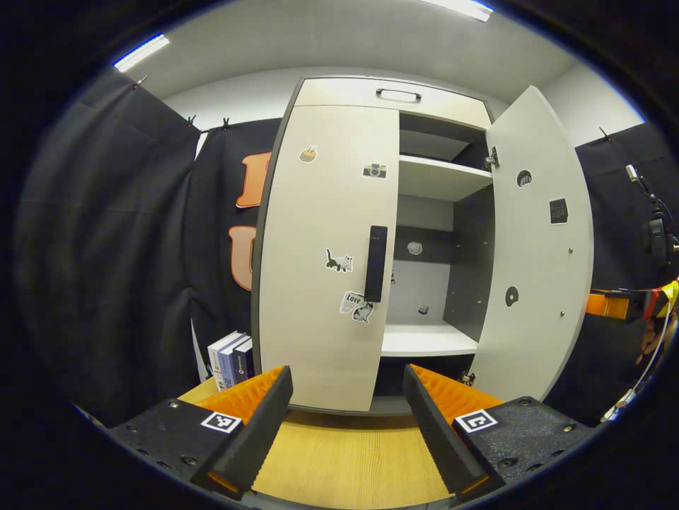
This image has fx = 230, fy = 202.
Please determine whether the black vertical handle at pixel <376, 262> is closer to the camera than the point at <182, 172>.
yes
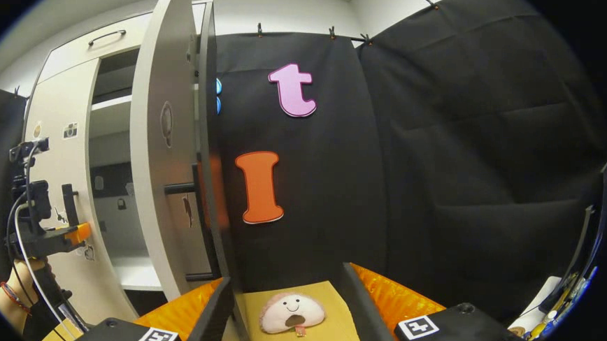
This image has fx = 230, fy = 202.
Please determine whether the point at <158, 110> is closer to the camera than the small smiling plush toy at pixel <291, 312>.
yes
